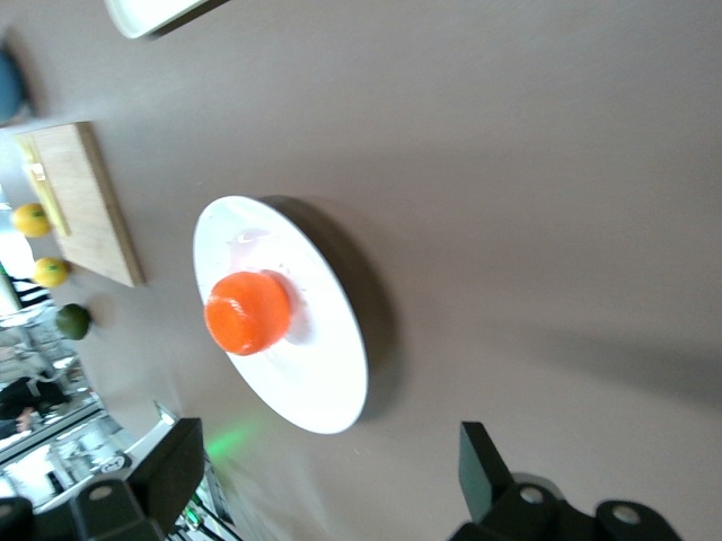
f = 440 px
Tell me: is the bamboo cutting board seen at x=91, y=233 closer to or farther from the camera than the small round bright orange fruit seen at x=246, y=307? Answer: Farther.
Getting the bamboo cutting board seen at x=91, y=233 to the small round bright orange fruit seen at x=246, y=307 means moving it which way on screen, right or left? Answer: Right.
I need to know whether the small round bright orange fruit seen at x=246, y=307 is too wide for fingers that open to 2.9 cm. Is it? Return a boolean. Answer: True
